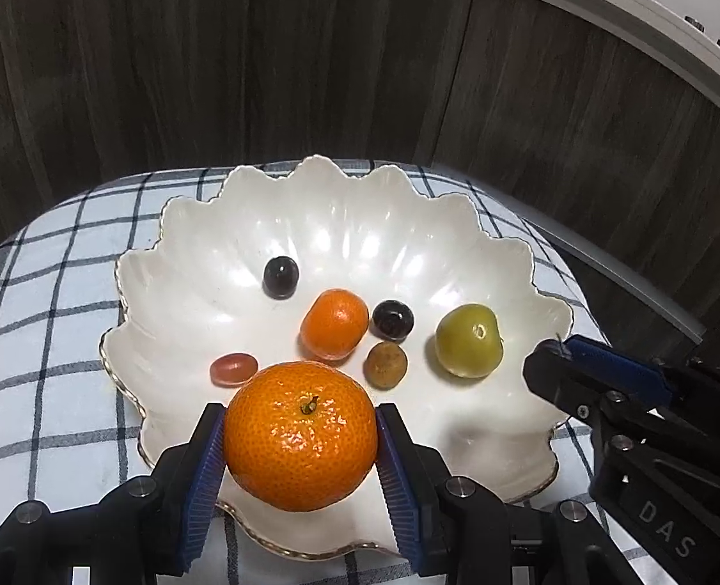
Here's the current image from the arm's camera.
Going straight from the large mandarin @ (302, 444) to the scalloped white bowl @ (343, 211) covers 0.24m.
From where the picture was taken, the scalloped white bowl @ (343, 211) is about 0.31m away.
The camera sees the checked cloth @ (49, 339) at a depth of 0.22m.
